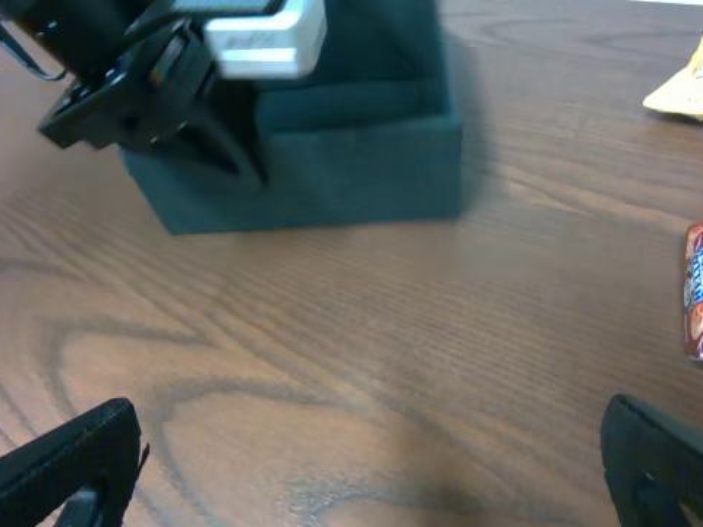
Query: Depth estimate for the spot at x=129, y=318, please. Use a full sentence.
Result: As far as I can tell, the spot at x=129, y=318 is 29.3 centimetres from the camera.
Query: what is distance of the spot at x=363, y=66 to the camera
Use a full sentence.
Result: The distance between the camera and the spot at x=363, y=66 comes out to 35.9 centimetres.
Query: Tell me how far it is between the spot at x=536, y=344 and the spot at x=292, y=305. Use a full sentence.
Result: The distance of the spot at x=536, y=344 from the spot at x=292, y=305 is about 13.8 centimetres.
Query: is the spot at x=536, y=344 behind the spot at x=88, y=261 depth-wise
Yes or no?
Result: No.
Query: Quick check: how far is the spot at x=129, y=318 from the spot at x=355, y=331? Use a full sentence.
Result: distance from the spot at x=129, y=318 to the spot at x=355, y=331 is roughly 14.1 centimetres
